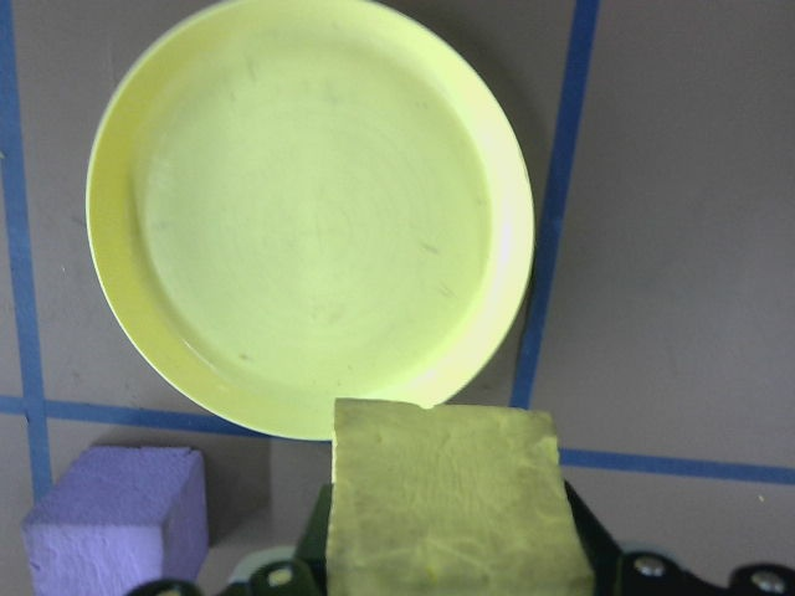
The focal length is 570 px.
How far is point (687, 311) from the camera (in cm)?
27.2
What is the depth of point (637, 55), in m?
0.238
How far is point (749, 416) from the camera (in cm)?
28.9
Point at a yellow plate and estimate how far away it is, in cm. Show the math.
Position in the image: (311, 211)
Endpoints: (87, 220), (533, 220)
Size in the image = 533 - 87 = 446 px
Real size: about 18.4 cm
Distance = focal length * real size / size in the image = 570 * 18.4 / 446 = 23.5 cm
